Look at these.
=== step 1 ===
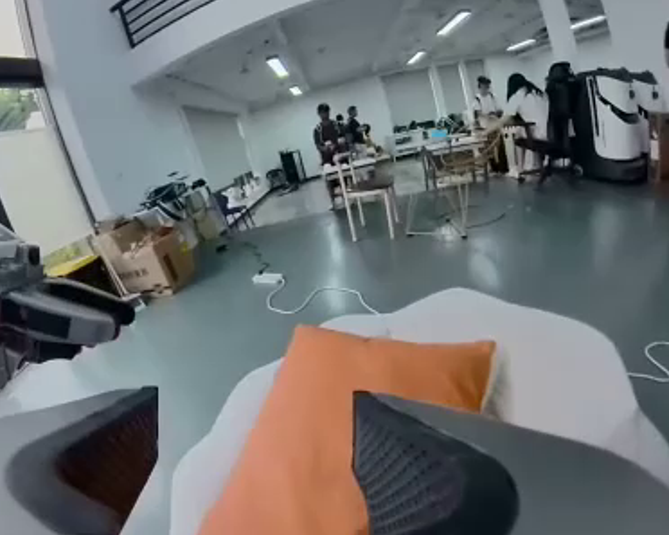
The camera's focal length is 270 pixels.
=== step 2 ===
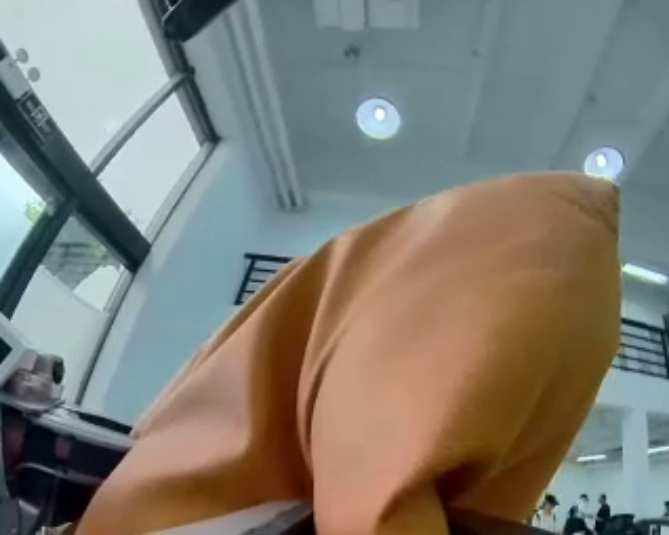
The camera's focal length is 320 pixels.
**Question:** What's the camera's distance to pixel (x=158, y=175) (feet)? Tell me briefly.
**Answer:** It's roughly 11.0 ft from the lens.

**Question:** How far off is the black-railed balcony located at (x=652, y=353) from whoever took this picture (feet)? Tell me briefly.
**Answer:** 10.2 ft or so.

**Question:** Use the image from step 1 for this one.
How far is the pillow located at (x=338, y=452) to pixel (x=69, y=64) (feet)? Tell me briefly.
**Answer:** The distance is about 11.9 ft.

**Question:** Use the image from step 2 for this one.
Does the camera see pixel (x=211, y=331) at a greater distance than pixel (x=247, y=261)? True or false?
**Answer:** false

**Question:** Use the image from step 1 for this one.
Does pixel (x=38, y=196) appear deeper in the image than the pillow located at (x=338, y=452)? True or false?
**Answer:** true

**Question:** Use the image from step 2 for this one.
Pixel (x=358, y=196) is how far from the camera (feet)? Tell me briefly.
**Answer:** About 16.3 ft.

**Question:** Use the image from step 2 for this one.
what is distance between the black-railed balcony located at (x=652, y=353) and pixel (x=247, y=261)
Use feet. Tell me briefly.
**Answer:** Straight line: 19.5 ft.

